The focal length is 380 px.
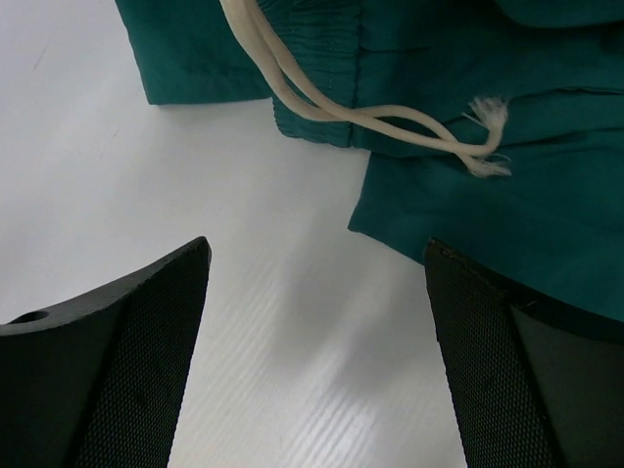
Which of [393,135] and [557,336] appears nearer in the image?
[557,336]

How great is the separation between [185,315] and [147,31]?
0.649 feet

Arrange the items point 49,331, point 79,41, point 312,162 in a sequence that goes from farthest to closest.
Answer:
point 79,41 > point 312,162 > point 49,331

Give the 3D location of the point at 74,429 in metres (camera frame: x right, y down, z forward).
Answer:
(-0.042, 0.035, 0.068)

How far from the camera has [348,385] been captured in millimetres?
209

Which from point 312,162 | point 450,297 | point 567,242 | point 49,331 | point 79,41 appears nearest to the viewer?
point 49,331

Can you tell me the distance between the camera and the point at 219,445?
0.214 metres

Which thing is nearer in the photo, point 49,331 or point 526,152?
point 49,331

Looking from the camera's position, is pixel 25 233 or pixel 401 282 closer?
pixel 401 282

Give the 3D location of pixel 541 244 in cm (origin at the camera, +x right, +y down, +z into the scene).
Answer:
(11.2, 0.5, 18.4)

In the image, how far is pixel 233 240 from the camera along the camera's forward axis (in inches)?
10.15

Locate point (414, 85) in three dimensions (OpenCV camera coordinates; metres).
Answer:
(0.056, -0.081, 0.208)

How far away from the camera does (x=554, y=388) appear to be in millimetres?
66

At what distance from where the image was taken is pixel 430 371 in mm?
201

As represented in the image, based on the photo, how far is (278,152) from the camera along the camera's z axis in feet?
0.899

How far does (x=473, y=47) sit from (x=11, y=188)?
0.371 meters

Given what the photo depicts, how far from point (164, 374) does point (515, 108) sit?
0.671ft

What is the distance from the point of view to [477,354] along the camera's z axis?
0.095m

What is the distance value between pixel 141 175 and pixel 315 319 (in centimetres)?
18.0

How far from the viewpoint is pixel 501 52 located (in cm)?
20.0

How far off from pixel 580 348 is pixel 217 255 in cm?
22.4

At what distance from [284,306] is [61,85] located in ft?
1.030

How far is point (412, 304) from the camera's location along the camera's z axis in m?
0.216
